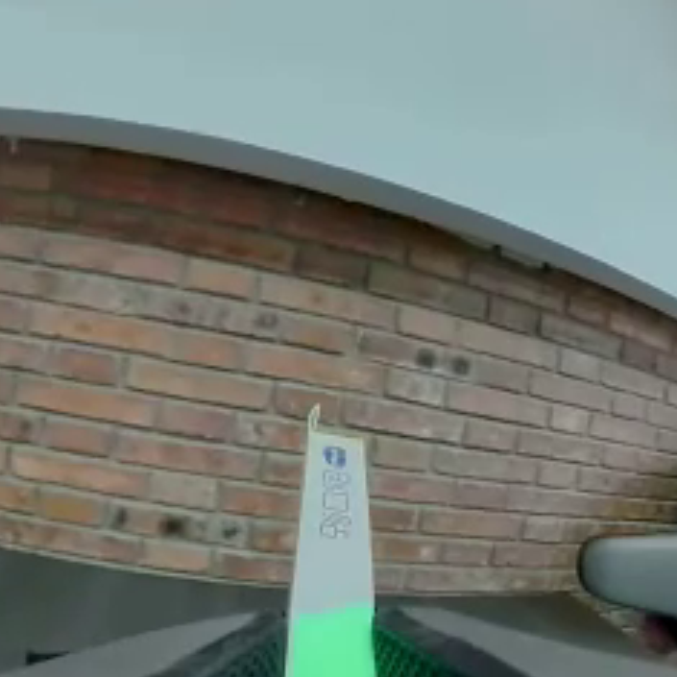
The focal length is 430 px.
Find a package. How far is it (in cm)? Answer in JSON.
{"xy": [329, 600], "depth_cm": 11.4}
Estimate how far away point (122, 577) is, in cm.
64.5
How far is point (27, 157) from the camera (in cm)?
58.7
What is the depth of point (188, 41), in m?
0.50
